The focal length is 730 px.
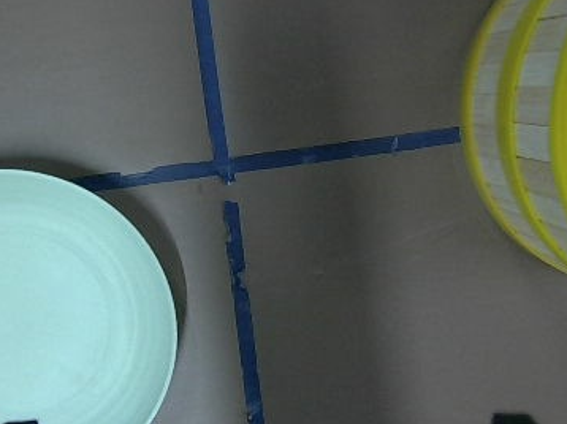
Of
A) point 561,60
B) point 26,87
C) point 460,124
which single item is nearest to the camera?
point 561,60

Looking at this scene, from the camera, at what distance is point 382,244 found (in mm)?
472

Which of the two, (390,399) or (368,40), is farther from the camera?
(390,399)

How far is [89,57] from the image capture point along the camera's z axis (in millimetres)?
429

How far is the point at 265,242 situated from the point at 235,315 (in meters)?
0.05

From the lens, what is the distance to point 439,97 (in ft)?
1.51

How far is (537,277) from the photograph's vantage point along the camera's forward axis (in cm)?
48.9

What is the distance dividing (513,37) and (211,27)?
0.17 meters

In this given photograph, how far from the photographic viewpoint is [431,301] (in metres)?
0.48

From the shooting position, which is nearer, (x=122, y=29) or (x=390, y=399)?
(x=122, y=29)

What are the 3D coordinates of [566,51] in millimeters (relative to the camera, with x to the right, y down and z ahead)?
(128, -74, 348)

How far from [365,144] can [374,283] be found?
89mm

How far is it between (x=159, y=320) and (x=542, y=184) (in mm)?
226

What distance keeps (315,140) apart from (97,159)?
5.30 inches

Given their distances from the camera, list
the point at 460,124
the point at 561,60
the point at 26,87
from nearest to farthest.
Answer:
the point at 561,60, the point at 26,87, the point at 460,124

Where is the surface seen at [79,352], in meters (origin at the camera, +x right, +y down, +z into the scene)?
(-0.127, 0.088, 0.452)

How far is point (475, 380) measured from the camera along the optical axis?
495mm

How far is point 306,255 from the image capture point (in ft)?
1.53

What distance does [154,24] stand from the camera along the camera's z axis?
43.1 cm

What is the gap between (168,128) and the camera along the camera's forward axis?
442 mm

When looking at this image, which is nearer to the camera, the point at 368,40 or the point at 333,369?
the point at 368,40

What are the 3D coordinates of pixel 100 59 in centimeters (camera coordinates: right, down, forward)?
(-11.0, -9.2, 43.0)

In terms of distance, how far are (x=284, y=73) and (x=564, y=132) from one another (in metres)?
0.17
